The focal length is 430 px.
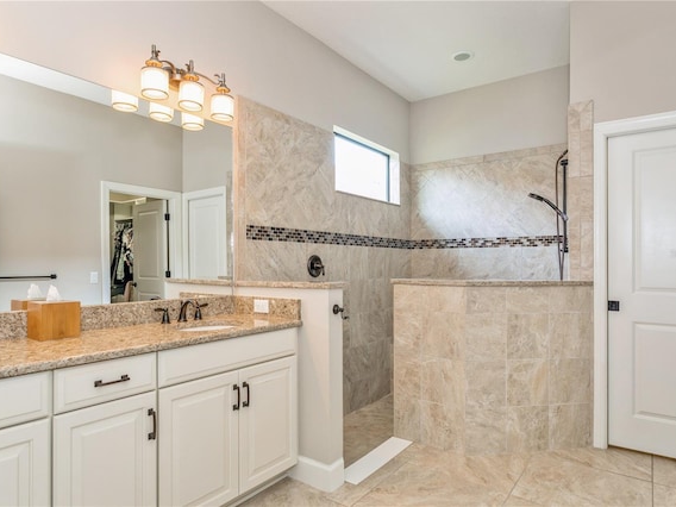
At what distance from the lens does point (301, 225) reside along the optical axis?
323 centimetres

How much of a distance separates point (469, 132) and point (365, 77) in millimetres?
1189

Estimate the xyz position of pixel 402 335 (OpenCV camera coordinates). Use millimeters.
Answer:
(446, 561, 2950)

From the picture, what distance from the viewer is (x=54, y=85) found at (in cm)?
193

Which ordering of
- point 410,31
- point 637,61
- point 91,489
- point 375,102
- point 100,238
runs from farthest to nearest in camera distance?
1. point 375,102
2. point 410,31
3. point 637,61
4. point 100,238
5. point 91,489

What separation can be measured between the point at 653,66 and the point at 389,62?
195 cm

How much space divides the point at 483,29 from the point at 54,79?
291 centimetres

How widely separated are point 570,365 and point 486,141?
2.33m

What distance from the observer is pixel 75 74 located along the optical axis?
79.5 inches

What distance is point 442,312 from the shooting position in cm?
279

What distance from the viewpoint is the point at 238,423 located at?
1994 mm

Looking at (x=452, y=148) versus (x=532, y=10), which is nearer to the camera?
(x=532, y=10)

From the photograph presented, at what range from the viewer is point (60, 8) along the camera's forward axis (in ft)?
6.44

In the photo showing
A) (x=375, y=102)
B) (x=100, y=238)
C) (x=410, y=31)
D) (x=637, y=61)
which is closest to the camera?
(x=100, y=238)

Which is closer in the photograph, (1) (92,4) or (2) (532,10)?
(1) (92,4)

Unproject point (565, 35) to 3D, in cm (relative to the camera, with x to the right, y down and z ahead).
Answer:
(178, -171, 337)

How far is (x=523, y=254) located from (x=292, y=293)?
8.38 ft

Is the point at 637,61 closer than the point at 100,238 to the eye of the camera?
No

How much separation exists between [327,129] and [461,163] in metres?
1.57

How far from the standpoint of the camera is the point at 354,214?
12.5ft

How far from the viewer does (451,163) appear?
4.43m

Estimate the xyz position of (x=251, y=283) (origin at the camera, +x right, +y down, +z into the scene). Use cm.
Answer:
(-51, 18, 254)

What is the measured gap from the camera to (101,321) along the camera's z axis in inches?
81.0
